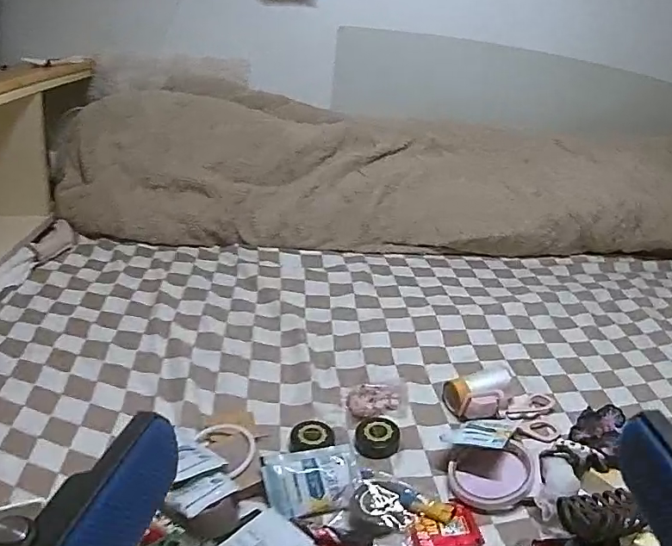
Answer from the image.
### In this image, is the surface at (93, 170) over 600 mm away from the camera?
yep

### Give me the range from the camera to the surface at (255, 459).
roughly 512 mm

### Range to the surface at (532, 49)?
roughly 1163 mm

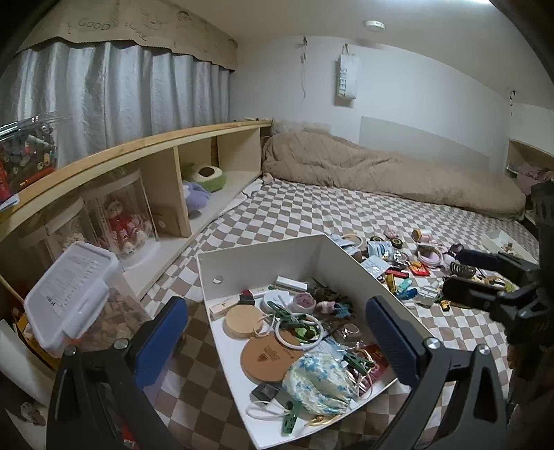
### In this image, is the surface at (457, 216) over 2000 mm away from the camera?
nope

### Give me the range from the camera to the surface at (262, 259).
roughly 409 mm

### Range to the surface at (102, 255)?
roughly 179 mm

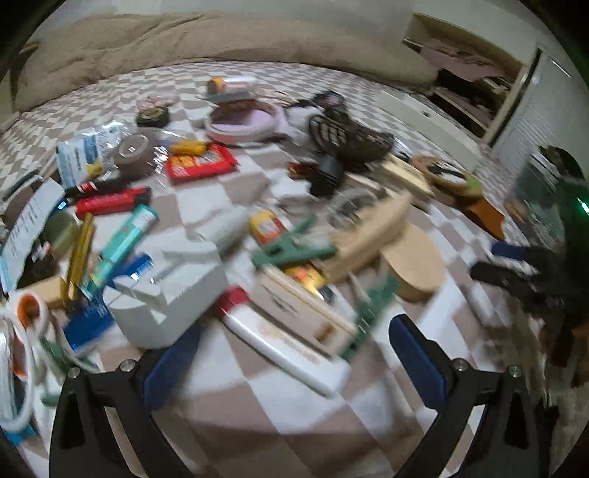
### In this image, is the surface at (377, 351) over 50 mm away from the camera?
yep

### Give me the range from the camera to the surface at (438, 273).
roughly 152 mm

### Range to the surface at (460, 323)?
roughly 147 mm

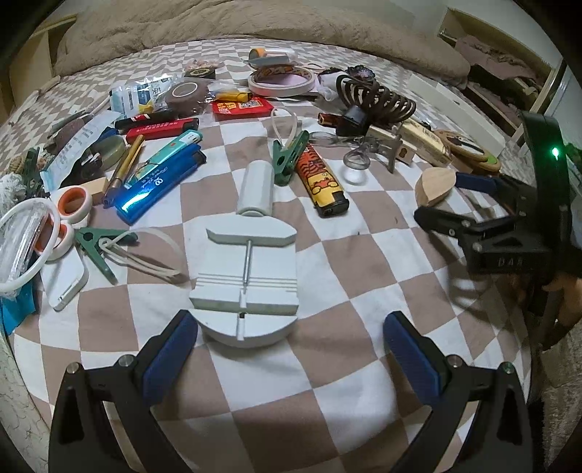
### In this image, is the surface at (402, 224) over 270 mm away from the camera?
nope

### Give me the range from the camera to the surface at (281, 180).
roughly 152 mm

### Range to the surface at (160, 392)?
roughly 61 mm

